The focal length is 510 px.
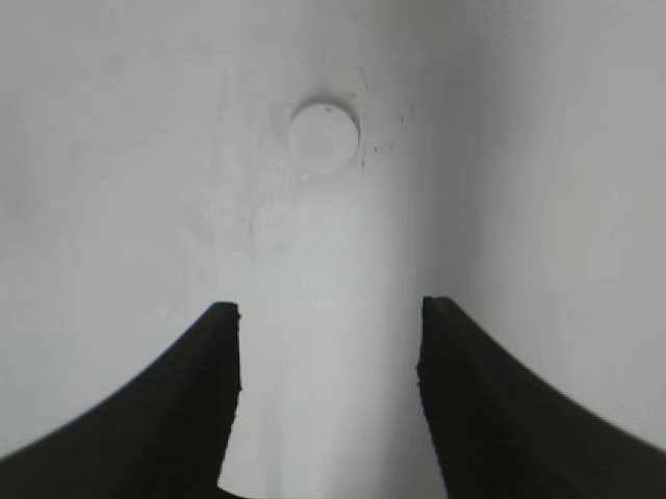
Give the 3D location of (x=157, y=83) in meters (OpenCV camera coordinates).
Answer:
(-0.096, -0.079, 0.277)

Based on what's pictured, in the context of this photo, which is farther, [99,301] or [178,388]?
[99,301]

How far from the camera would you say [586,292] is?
29.3 cm

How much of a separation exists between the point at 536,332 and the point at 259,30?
0.753 feet

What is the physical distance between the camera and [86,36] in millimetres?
273

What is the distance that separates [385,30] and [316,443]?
25.2 cm

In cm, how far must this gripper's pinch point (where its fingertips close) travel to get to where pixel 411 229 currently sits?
17.6

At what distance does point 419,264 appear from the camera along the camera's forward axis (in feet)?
0.965

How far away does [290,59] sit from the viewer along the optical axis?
270 mm

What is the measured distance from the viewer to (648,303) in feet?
0.960

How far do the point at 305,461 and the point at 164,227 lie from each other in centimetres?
17.5

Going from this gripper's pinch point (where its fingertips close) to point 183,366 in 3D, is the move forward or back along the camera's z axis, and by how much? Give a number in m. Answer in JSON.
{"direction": "back", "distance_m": 0.034}

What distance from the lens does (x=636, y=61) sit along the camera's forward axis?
260 millimetres

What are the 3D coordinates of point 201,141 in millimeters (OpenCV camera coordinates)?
(-74, -49, 284)

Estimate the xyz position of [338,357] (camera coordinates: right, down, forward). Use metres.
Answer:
(0.002, 0.078, 0.313)

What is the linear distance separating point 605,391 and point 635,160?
0.139 meters

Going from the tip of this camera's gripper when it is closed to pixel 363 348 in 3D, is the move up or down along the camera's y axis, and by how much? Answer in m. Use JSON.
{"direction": "down", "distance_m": 0.047}

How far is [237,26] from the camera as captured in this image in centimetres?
26.7

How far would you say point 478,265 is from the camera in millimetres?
292

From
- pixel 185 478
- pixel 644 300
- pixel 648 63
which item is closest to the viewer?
pixel 185 478

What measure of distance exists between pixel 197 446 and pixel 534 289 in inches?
9.75

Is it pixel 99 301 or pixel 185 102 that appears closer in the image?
pixel 185 102

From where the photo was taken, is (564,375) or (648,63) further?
(564,375)

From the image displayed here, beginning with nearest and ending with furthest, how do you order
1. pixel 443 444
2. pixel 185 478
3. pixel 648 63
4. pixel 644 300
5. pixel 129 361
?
1. pixel 185 478
2. pixel 443 444
3. pixel 648 63
4. pixel 644 300
5. pixel 129 361

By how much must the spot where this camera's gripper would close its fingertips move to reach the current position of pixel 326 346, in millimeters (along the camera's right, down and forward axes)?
(-5, 46, 190)

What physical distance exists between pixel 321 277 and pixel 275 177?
0.210 feet

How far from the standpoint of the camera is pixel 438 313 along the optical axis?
0.355 feet
